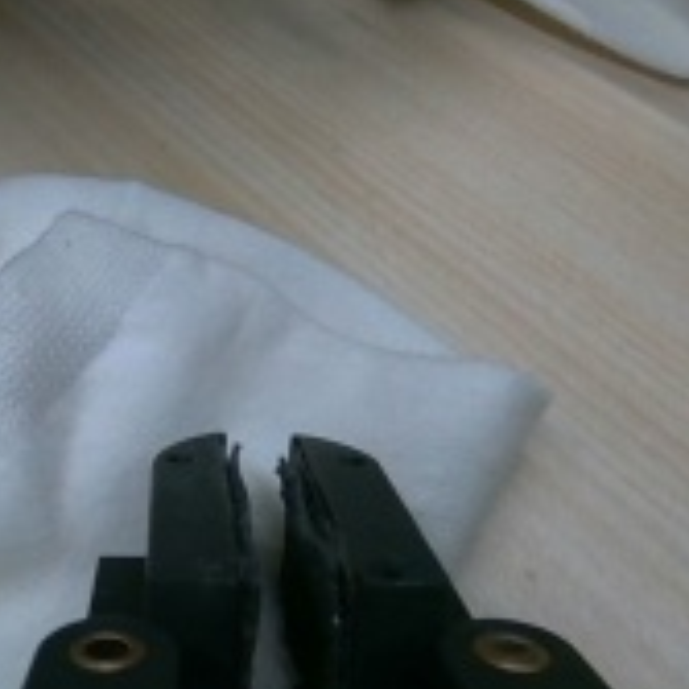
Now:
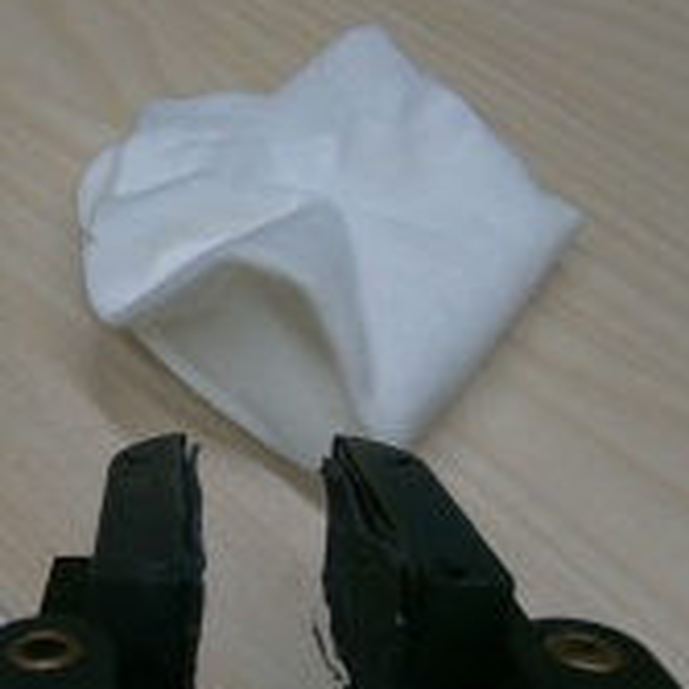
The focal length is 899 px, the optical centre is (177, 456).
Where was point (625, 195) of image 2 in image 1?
out of view
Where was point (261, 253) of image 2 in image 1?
out of view
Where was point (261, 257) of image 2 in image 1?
out of view
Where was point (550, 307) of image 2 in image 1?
out of view
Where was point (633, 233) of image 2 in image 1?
out of view
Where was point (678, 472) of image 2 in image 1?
out of view
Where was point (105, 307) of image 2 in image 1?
out of view
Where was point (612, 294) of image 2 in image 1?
out of view
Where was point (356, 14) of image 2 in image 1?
out of view
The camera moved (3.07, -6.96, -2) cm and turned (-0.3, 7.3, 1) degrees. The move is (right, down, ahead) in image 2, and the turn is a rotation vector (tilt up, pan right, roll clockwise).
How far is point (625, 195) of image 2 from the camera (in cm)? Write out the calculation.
Match in image 1: out of view, so can't triangulate
Estimated depth: about 21.1 cm
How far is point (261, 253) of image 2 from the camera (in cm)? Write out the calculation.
Match in image 1: out of view, so can't triangulate
Estimated depth: about 16.0 cm
